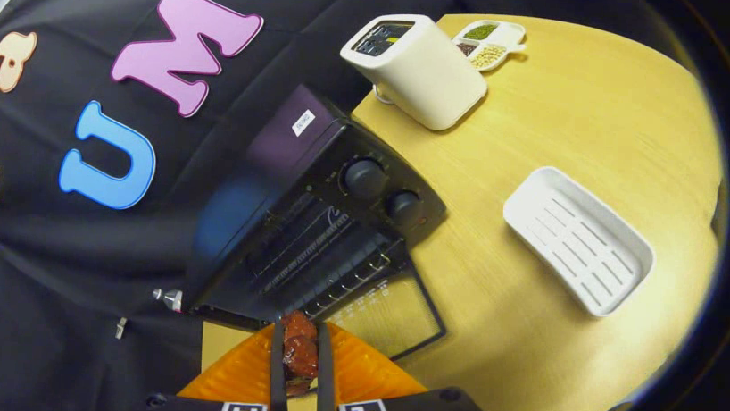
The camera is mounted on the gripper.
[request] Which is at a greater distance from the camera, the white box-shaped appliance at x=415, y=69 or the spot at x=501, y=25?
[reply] The spot at x=501, y=25
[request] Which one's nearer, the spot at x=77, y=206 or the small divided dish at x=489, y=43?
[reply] The small divided dish at x=489, y=43
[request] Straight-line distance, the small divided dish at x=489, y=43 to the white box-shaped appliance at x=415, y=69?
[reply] Roughly 23.1 cm
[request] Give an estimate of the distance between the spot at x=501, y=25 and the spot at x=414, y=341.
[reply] Roughly 58.6 cm
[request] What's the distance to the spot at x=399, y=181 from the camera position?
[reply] Roughly 26.2 cm
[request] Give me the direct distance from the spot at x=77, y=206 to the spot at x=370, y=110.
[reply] Roughly 91.4 cm
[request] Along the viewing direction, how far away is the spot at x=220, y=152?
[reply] Roughly 69.4 cm
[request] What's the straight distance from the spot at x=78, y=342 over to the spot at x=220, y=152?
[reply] Roughly 93.5 cm
